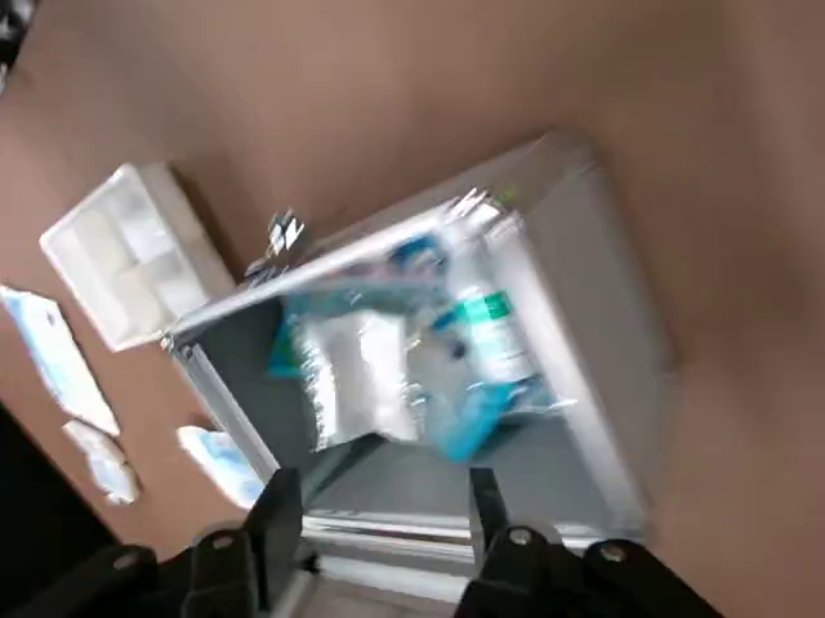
Input: How far must the end effector travel sideways and vertically to aim directly at the disinfectant at (x=496, y=334)? I need it in metres.
Output: right: 0.052, then up: 0.030
Input: Project the fingertip-to-disinfectant at (x=496, y=334) vector onto the approach axis: how long is it? I need it in metres.
Output: 0.111
